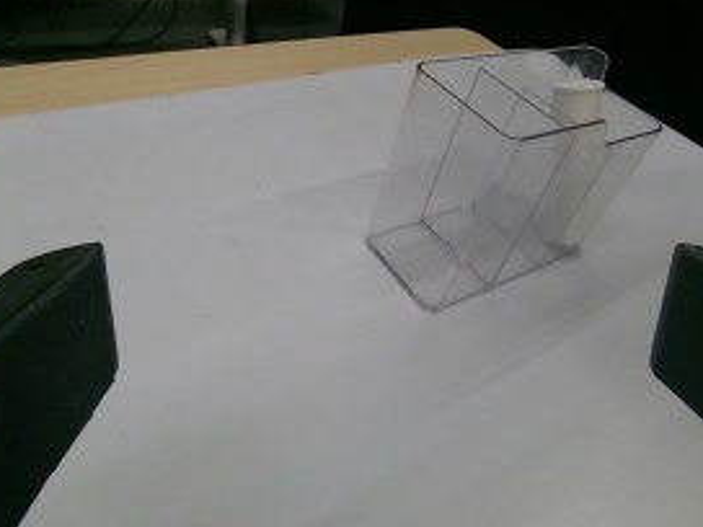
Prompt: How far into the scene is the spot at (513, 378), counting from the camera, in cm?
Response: About 25.9 centimeters

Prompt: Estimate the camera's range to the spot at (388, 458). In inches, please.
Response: About 8.6 inches

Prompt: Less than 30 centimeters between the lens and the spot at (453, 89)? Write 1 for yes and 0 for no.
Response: 1

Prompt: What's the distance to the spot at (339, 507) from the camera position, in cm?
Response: About 20.0 centimeters

